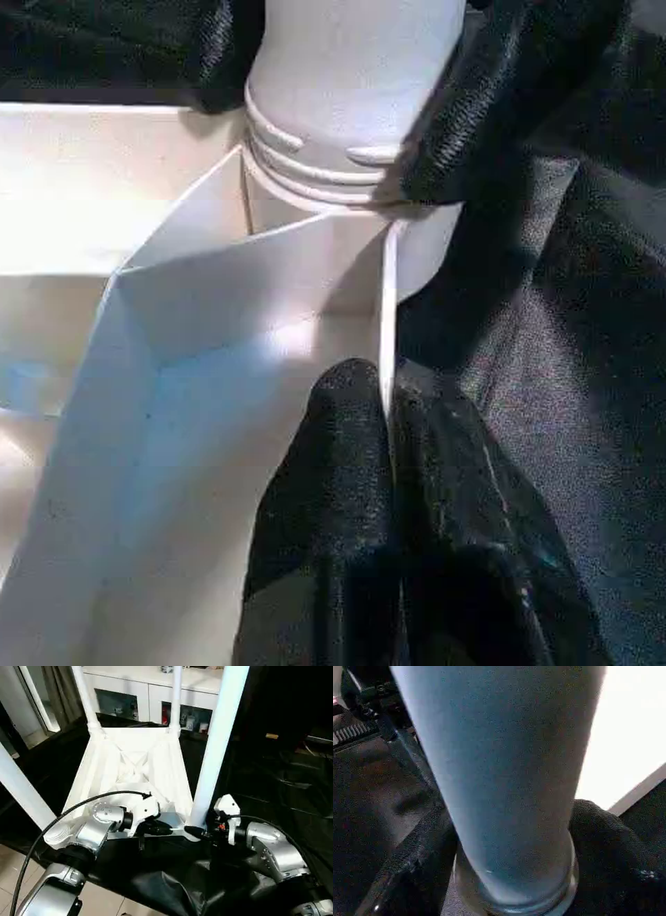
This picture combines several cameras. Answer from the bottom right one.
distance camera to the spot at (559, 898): 3.5 inches
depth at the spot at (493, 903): 3.5 inches
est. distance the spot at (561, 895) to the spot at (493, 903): 1.2 inches
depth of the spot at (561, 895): 3.5 inches
